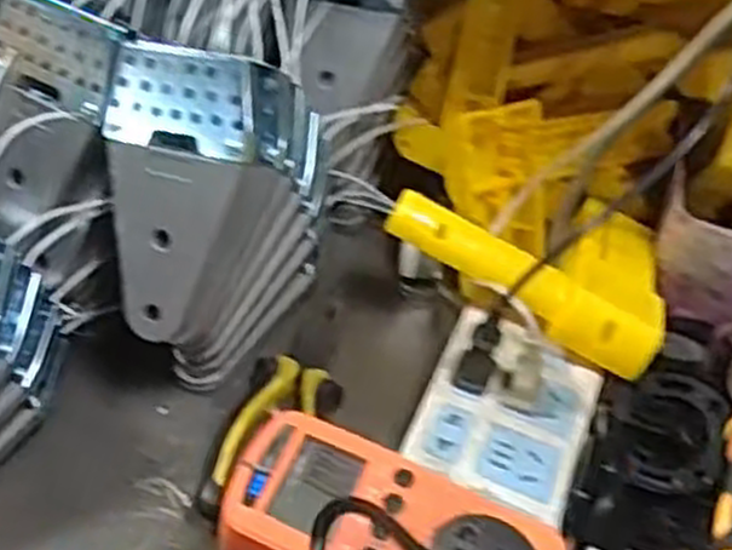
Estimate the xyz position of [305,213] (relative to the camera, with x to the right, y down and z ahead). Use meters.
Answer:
(-0.034, -0.033, 0.516)

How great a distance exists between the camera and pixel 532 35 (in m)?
0.63

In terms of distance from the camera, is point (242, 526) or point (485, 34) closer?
point (242, 526)

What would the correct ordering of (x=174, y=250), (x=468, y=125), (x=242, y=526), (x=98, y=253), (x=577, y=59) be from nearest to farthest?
(x=242, y=526) → (x=174, y=250) → (x=98, y=253) → (x=468, y=125) → (x=577, y=59)

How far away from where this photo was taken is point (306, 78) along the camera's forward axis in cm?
54.6

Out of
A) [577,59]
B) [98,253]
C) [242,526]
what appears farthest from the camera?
[577,59]

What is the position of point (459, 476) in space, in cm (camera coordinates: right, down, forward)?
(4.1, 9.2, 44.8)

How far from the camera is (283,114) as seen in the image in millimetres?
447

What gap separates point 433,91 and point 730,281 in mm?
198

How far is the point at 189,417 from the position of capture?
0.50 m

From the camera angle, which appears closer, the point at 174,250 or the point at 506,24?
the point at 174,250

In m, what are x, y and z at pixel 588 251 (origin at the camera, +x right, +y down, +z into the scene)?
(0.117, -0.013, 0.539)

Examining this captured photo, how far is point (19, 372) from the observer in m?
0.44

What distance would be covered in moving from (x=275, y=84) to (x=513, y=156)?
0.18 meters

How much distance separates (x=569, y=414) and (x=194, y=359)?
0.618 feet

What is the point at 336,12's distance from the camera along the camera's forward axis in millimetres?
536

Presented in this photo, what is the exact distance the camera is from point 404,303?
580 mm

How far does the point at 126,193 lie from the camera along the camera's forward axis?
1.424ft

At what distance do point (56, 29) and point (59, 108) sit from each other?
3.7cm

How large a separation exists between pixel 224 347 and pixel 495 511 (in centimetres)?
17.3

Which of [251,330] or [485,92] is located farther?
[485,92]

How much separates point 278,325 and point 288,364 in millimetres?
39

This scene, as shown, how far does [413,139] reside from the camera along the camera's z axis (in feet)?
1.89
